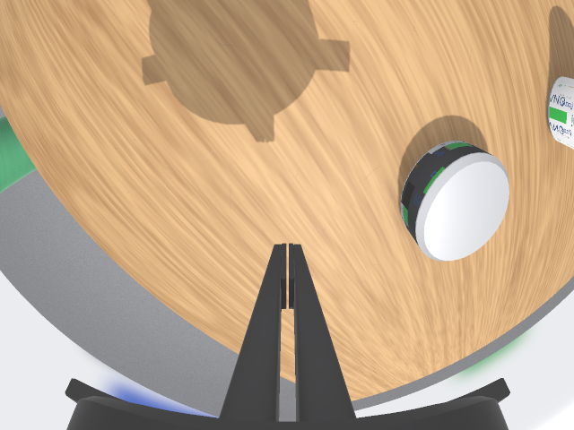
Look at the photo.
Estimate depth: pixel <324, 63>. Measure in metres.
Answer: 0.116
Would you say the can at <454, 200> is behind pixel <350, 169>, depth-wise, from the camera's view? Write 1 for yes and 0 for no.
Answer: 0
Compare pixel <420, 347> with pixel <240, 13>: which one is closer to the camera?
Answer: pixel <240, 13>
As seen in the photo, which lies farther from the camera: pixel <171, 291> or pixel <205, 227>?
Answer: pixel <171, 291>
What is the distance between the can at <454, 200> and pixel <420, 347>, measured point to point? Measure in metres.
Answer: 0.286
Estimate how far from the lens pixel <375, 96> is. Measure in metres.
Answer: 0.125
